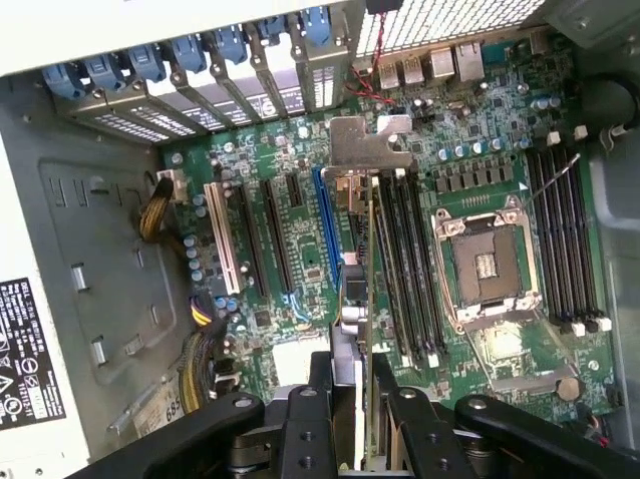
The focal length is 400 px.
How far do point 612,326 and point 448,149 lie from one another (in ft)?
0.631

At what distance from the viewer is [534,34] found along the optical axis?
0.272m

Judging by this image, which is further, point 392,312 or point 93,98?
point 392,312

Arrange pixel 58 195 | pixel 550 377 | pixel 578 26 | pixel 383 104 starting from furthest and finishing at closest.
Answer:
pixel 383 104 → pixel 550 377 → pixel 578 26 → pixel 58 195

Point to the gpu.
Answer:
(369, 260)

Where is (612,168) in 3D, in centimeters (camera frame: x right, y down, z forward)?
(21.3, -5.2, 28.6)

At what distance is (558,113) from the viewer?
0.983 ft

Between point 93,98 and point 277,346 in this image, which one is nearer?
point 93,98

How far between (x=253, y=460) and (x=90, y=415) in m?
0.127

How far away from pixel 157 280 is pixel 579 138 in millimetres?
322

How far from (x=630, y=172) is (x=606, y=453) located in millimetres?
262

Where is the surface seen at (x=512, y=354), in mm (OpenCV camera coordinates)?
(155, 93, 316)

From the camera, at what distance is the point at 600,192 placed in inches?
11.83

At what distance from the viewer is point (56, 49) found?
0.496 ft

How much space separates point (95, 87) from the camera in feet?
0.637

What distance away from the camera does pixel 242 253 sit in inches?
12.29

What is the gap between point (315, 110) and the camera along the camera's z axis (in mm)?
295

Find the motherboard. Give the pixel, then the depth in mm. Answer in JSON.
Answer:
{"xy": [291, 190], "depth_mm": 299}

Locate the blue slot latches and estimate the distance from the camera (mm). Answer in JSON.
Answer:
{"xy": [233, 44], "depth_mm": 179}

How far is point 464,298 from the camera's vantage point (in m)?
0.310
